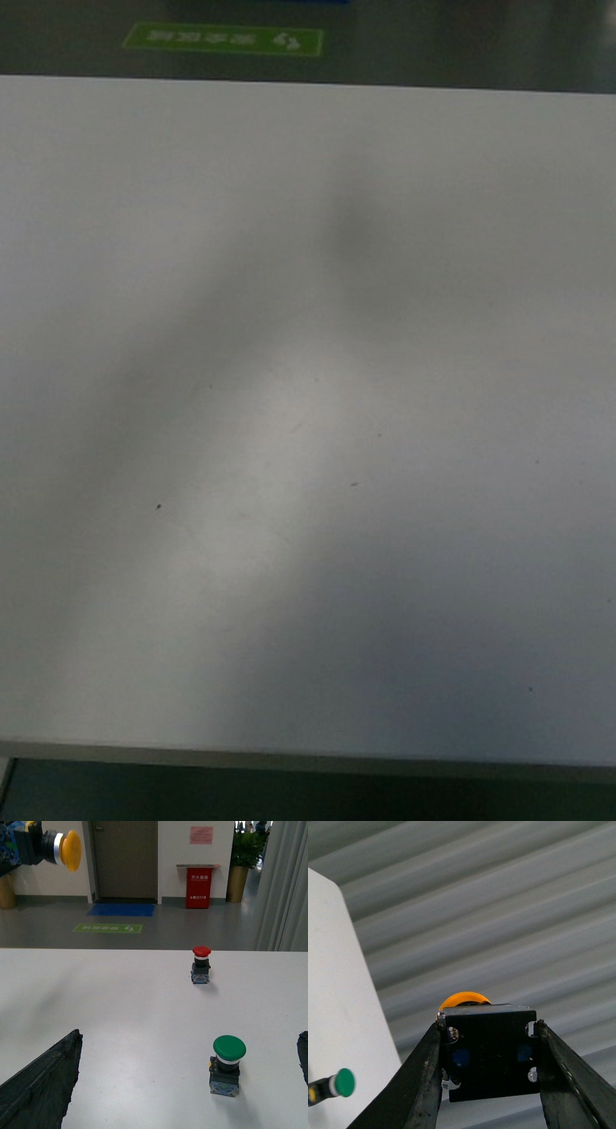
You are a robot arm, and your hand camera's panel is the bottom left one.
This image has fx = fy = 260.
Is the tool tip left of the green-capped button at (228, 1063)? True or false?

true

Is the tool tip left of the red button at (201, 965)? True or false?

true

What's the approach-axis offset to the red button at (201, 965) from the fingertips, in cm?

40.4 cm

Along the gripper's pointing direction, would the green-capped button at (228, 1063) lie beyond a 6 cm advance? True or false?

true

